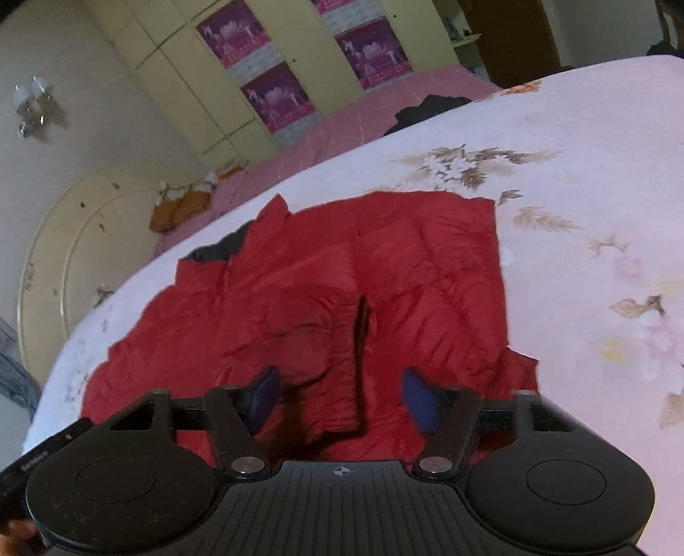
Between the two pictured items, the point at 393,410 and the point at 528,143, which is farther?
the point at 528,143

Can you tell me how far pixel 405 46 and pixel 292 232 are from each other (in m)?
2.128

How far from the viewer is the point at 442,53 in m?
1.653

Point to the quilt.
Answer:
(577, 171)

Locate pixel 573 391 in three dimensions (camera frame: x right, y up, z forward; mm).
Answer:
(121, -49, 133)

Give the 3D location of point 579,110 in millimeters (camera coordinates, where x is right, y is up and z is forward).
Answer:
(292, 233, 267)

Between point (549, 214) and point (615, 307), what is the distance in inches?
3.79

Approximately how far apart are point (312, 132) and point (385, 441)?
168.2cm

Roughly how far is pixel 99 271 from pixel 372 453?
1550mm

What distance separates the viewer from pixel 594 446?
0.182 ft

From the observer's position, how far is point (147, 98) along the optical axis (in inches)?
65.96

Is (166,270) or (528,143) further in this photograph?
(166,270)

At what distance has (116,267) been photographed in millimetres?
1267

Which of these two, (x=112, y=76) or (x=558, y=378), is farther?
(x=112, y=76)

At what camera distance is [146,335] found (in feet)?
1.105

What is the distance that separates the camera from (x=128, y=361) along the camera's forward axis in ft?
1.040

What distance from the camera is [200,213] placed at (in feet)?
5.262

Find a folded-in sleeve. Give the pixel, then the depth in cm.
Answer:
(325, 342), 19.4 cm

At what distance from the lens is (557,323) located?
0.160m
